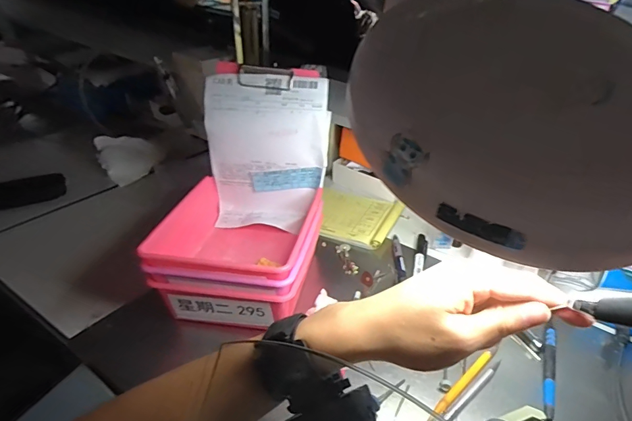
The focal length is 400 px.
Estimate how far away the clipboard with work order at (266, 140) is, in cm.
50.7
